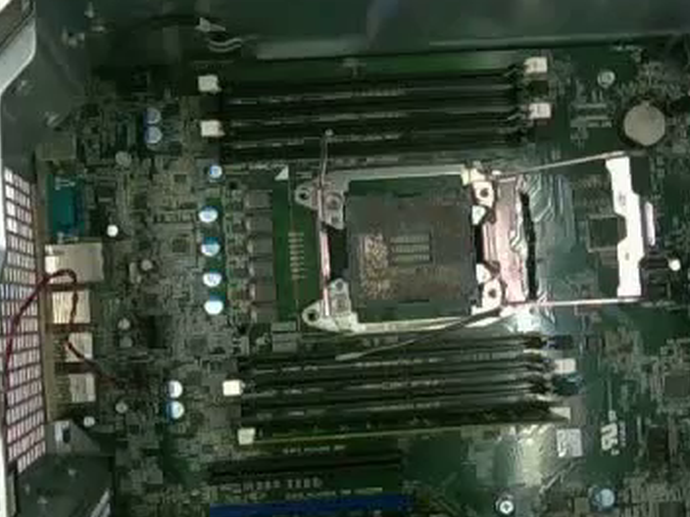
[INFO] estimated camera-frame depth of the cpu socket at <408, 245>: 36.6 centimetres
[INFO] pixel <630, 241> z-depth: 32.9 centimetres
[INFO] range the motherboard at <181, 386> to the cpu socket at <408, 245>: 12.2 centimetres
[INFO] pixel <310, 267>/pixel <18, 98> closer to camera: Pixel <18, 98>
